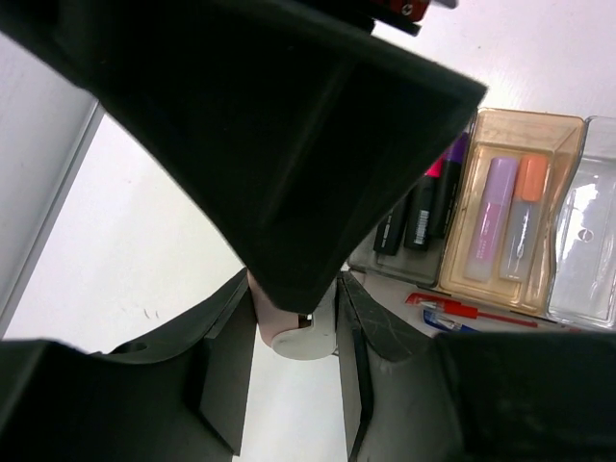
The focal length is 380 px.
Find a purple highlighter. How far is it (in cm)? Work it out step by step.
Pixel: (503, 167)
Edges: (476, 280), (506, 157)
Size in pixels = √((506 − 476)² + (280 − 157)²) = 127 px
Physical size ≈ 11.8 cm
Depth = focal length × physical size ÷ size in pixels = 380 × 11.8 ÷ 127 = 35.3 cm
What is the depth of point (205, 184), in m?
0.08
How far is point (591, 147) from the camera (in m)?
0.34
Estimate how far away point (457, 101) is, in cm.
6.6
